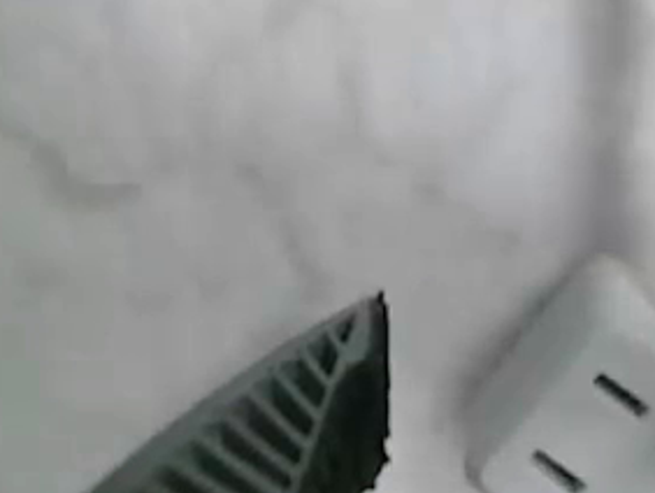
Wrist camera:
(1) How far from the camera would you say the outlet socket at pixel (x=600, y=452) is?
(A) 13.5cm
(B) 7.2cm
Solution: (A)
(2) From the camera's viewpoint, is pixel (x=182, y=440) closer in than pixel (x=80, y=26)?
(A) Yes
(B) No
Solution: (A)
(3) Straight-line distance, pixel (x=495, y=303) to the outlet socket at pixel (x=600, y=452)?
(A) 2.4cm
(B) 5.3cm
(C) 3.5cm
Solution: (A)
